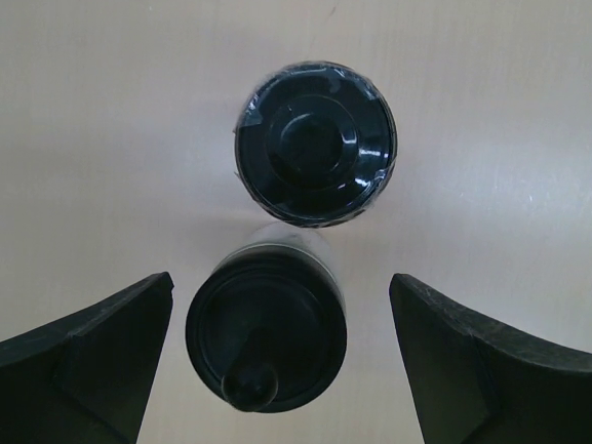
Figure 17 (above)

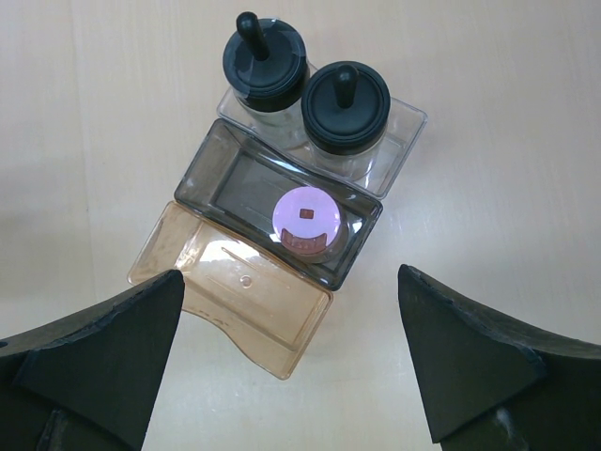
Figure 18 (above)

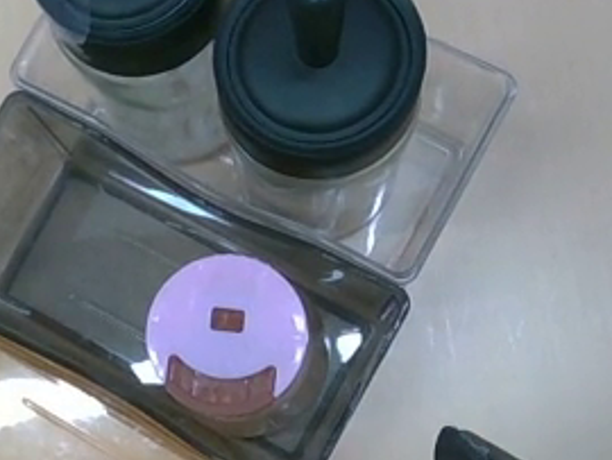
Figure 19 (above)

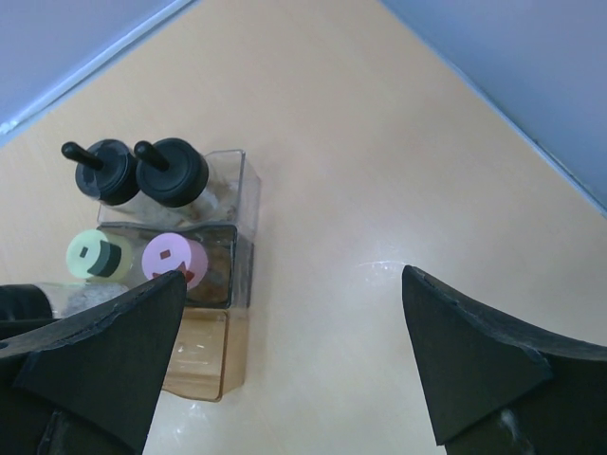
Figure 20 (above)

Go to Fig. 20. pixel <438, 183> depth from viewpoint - 15.7 inches
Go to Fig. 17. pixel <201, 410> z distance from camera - 10.5 inches
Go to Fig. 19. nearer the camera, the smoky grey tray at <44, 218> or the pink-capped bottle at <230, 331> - the pink-capped bottle
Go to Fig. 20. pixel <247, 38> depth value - 19.8 inches
